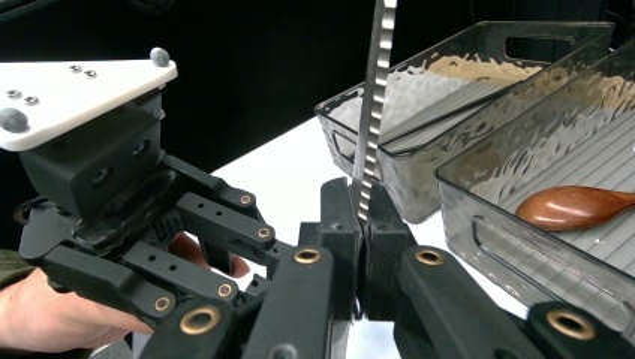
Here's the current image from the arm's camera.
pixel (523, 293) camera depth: 7.9 in
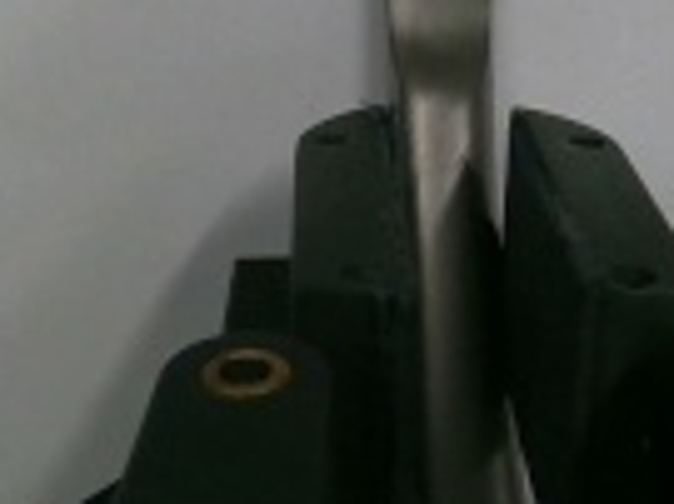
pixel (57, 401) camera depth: 4.2 in
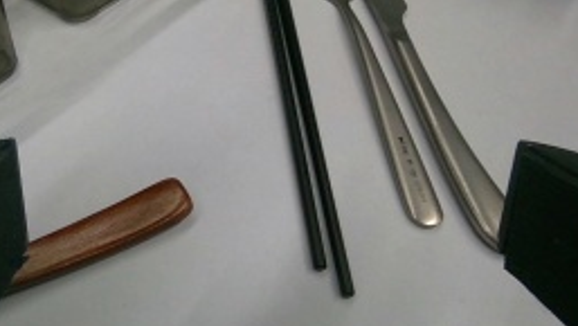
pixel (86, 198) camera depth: 6.4 in
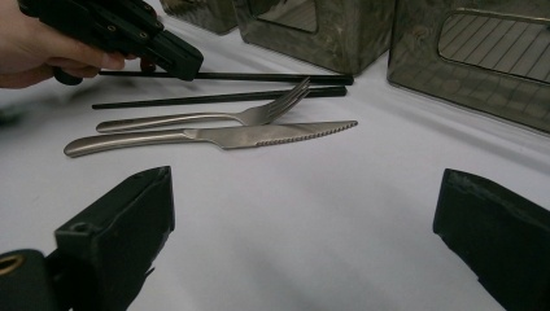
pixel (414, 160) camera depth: 6.6 in
